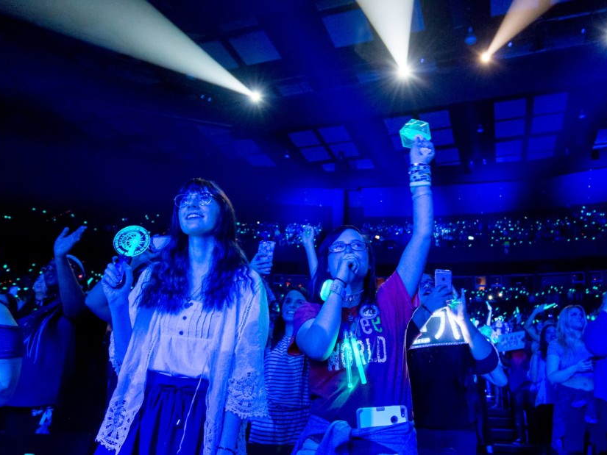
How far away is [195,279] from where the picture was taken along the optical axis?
2164mm

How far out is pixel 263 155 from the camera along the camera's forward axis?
45.6 feet

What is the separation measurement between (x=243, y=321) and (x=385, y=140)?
11.2 meters

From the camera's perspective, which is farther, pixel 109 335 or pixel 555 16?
pixel 555 16

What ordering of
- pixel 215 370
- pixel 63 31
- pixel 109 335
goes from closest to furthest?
pixel 215 370 < pixel 109 335 < pixel 63 31

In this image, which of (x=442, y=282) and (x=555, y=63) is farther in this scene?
(x=555, y=63)

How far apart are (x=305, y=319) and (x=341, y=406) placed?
0.38m

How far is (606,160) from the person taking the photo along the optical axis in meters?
13.0

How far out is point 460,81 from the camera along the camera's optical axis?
8804 mm

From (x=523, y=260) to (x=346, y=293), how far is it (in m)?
16.6

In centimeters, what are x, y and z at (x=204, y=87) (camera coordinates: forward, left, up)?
(954, 184, 264)

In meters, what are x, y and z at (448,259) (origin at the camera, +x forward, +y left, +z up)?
(17.76, -5.25, -1.17)

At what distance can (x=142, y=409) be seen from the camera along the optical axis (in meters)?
1.82

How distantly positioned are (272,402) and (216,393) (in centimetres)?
160

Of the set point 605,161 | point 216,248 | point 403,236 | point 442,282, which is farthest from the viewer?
point 403,236

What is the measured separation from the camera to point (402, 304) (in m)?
2.16

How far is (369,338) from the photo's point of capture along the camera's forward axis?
6.70 feet

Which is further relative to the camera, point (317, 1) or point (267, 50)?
point (267, 50)

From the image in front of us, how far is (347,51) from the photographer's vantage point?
8919mm

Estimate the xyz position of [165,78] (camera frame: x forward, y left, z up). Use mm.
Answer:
(9163, 2465, 2677)

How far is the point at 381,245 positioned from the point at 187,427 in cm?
1657

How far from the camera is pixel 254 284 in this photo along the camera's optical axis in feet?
6.88

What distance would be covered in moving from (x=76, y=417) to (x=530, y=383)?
5986 mm
